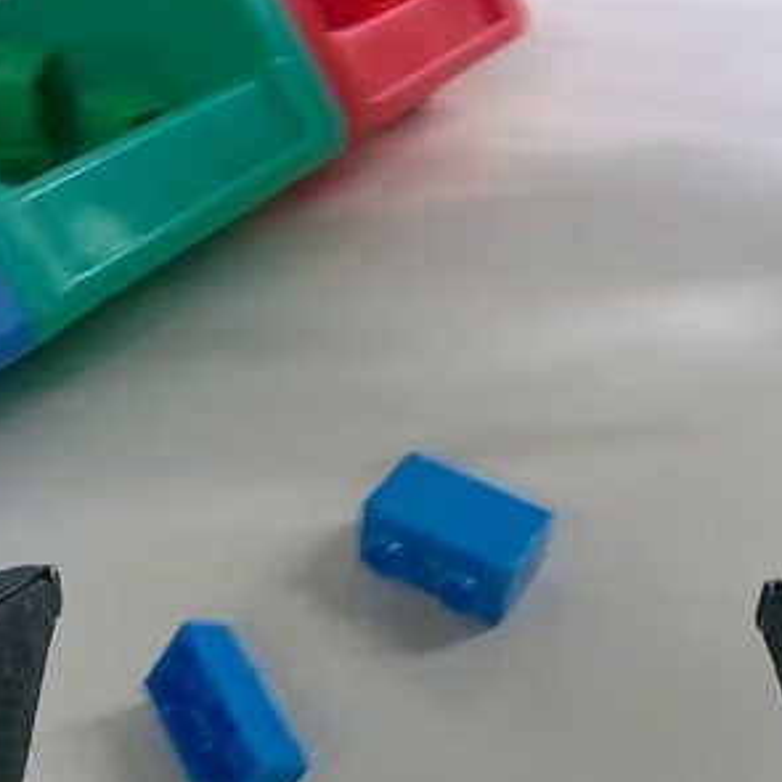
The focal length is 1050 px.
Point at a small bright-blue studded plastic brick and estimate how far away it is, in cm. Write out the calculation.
Pixel: (449, 534)
Edges: (371, 496), (530, 576)
Size in the image = sqrt((530 - 371)^2 + (576 - 496)^2) = 178 px
Real size ≈ 3.3 cm
Distance from the camera = focal length * real size / size in the image = 1050 * 3.3 / 178 = 19.5 cm
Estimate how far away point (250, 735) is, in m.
0.161
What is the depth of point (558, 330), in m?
0.265
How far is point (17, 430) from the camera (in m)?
0.229
